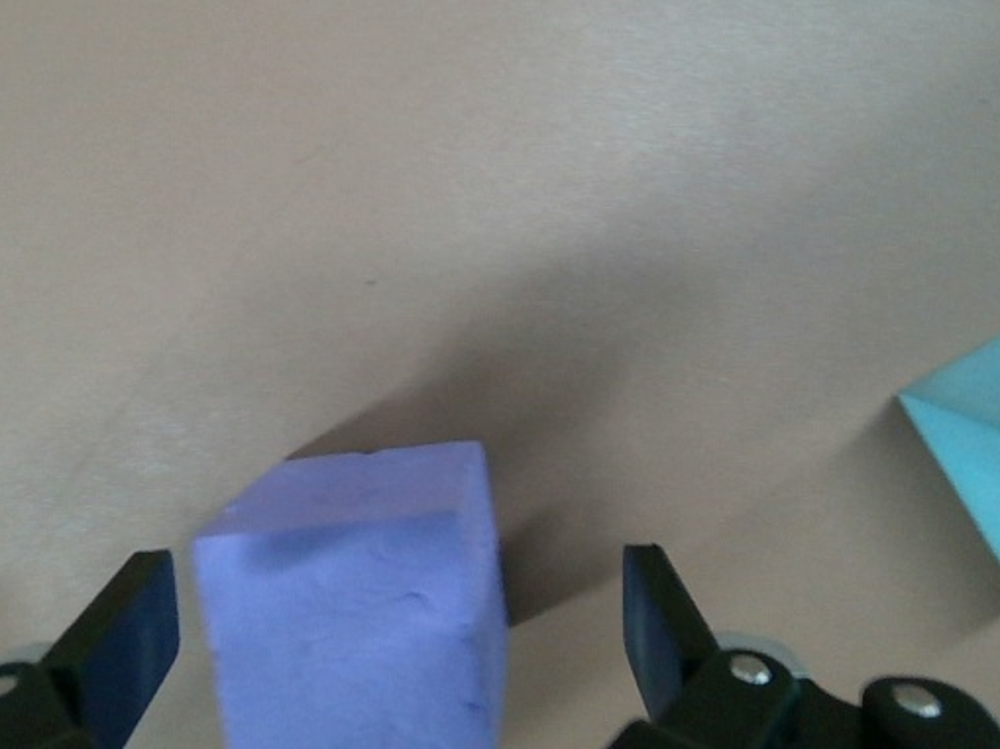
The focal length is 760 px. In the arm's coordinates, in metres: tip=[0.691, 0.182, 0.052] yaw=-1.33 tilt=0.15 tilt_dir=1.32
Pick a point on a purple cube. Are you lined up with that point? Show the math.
Purple cube: at (354, 624)
Spot straight below the gripper: (402, 557)
Offset right in the picture ≈ -0.009 m
Offset up in the picture ≈ -0.013 m
Picture right, in the arm's axes = (cos(yaw), sin(yaw)) = (cos(-1.33), sin(-1.33)) = (0.238, -0.971)
Picture up, in the arm's axes = (-sin(yaw), cos(yaw)) = (0.971, 0.238)
Move = offset right × picture right + offset up × picture up = -0.009 × (0.238, -0.971) + (-0.013) × (0.971, 0.238) = (-0.015, 0.006) m
Target = tip + move = (0.691, 0.182) + (-0.015, 0.006) = (0.676, 0.188) m
Distance to move = √((-0.015)² + 0.006²) = 0.016 m
Lined up (within 0.02 m)? 0.016 < 0.02, so yes
